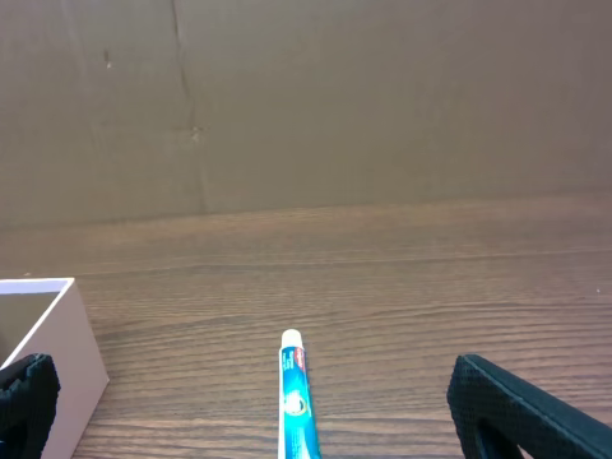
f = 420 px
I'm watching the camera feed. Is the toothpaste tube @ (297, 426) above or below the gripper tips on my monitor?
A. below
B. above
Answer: A
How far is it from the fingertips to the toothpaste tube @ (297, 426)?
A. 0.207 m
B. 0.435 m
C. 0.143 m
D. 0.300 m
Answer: A
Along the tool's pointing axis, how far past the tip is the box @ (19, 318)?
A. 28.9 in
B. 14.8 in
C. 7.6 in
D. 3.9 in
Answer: C
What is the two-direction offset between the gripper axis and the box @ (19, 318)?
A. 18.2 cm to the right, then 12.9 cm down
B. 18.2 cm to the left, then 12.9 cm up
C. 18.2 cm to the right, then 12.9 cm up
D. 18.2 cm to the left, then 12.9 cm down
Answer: D
